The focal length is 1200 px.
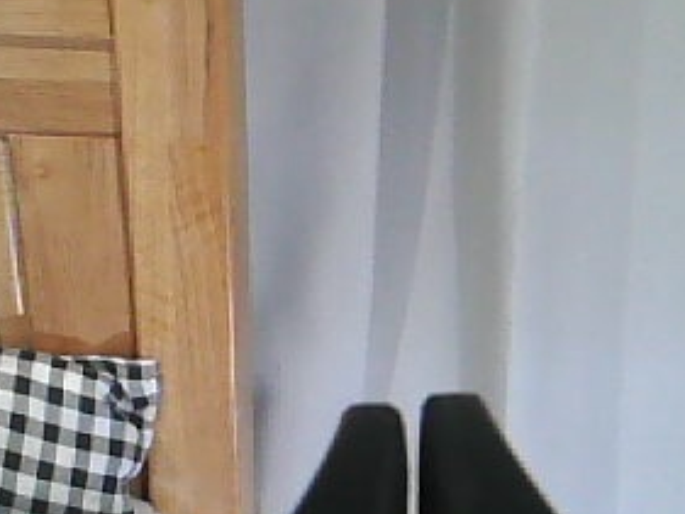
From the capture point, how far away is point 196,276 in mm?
723

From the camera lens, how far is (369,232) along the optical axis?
33.35 inches

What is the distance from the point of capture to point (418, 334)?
2.807ft

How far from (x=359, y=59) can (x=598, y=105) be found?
0.170 meters

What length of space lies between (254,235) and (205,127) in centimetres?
17.2

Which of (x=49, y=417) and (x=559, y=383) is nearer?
(x=49, y=417)

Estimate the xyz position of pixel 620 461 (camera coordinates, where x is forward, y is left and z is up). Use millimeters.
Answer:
(961, -221, -162)

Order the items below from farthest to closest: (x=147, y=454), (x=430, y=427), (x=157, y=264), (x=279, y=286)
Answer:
(x=279, y=286) > (x=147, y=454) > (x=157, y=264) > (x=430, y=427)

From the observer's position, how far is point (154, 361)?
0.754m

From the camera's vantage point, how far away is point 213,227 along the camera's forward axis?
708 millimetres

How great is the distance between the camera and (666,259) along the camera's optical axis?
34.49 inches

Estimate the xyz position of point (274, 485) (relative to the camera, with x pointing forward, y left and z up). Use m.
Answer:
(0.886, 0.048, -0.164)

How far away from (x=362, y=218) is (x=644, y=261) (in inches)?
8.43

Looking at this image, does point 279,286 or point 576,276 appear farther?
point 279,286

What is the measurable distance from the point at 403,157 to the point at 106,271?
217 millimetres

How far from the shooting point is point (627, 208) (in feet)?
2.827

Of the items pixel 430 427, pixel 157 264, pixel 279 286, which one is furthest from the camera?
pixel 279 286

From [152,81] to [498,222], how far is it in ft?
0.769

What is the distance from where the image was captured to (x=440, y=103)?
31.49 inches

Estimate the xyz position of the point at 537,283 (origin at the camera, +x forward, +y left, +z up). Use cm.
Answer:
(77.6, -12.6, -1.7)

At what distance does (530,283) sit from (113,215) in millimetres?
264

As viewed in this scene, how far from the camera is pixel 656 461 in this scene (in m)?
0.956

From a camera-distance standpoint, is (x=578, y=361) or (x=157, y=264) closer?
(x=157, y=264)
